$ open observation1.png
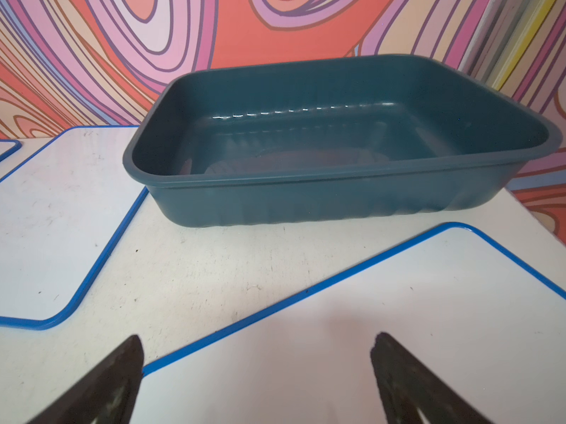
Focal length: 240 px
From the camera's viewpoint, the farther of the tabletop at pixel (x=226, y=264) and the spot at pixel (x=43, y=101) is the spot at pixel (x=43, y=101).
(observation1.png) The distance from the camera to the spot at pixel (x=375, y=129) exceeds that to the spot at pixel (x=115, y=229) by 12.6cm.
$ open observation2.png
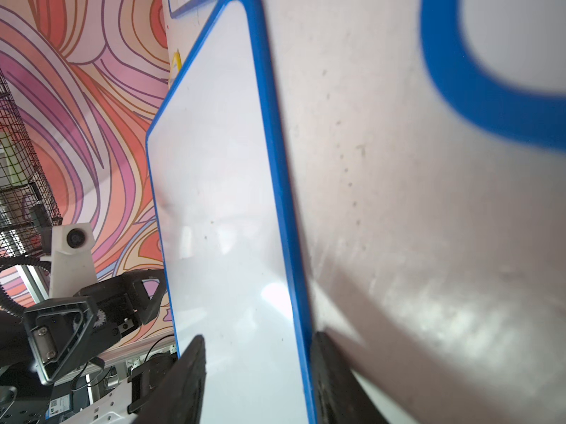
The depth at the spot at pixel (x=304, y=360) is 11.4cm.
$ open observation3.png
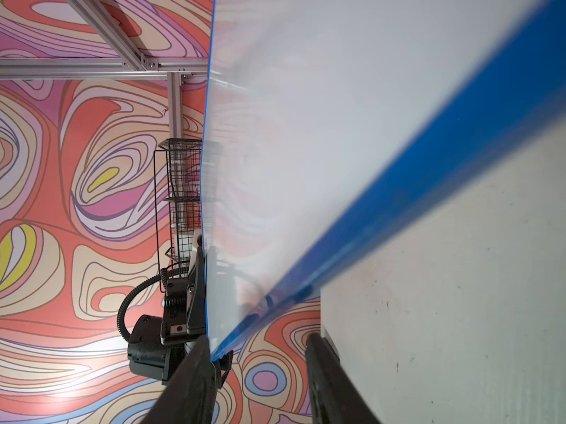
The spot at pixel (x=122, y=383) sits 63.4cm from the camera.
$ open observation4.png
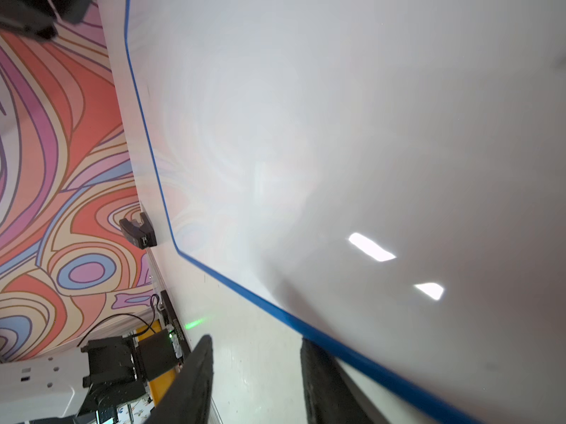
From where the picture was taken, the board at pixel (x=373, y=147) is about 5.6cm away.
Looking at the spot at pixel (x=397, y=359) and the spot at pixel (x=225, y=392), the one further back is the spot at pixel (x=225, y=392).
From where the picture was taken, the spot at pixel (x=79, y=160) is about 45.2cm away.
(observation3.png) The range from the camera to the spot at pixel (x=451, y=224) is 21.7cm.
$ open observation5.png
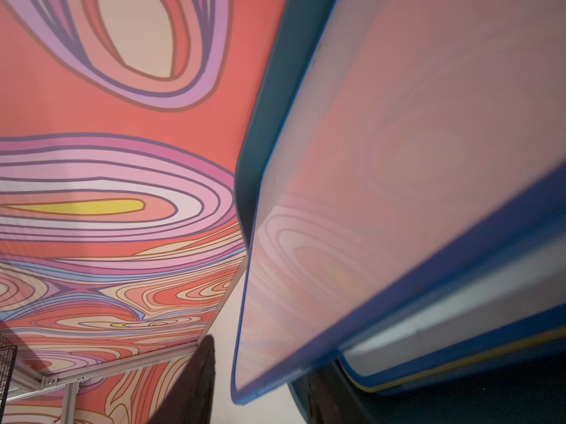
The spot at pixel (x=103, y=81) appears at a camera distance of 18.6cm.
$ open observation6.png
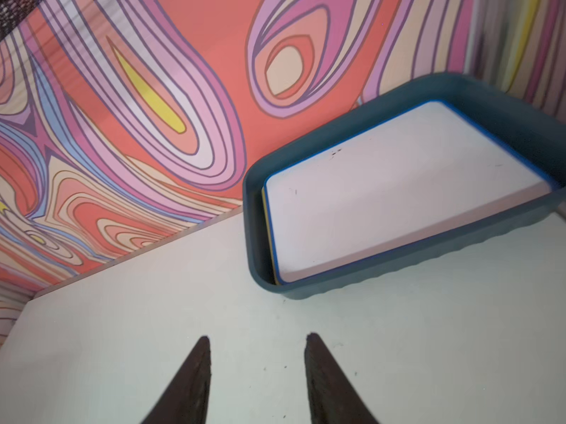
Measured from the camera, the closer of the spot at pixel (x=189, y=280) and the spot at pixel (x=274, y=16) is the spot at pixel (x=274, y=16).
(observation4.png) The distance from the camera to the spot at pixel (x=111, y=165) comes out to 48.8cm.
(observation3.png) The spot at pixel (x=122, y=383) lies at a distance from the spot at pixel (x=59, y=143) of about 64.2cm.
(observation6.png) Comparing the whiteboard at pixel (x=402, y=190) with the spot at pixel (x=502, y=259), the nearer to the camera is the spot at pixel (x=502, y=259).
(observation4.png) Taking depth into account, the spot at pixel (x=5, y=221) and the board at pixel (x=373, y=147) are 67.9cm apart.
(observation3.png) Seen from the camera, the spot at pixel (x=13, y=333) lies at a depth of 59.3cm.
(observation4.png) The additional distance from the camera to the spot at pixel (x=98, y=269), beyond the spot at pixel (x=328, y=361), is 48.8cm.
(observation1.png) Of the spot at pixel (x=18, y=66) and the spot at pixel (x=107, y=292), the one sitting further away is the spot at pixel (x=18, y=66).
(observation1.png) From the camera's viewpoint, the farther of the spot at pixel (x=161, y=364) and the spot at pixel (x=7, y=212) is the spot at pixel (x=7, y=212).
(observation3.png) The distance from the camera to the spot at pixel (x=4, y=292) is 58.4cm.
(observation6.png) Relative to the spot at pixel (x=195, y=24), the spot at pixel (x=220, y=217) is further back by 21.8cm.
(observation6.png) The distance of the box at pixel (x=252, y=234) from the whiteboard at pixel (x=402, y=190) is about 21.5cm.
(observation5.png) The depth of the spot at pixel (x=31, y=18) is 14.5cm.
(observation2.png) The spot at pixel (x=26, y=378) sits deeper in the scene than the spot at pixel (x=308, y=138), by 16.2cm.
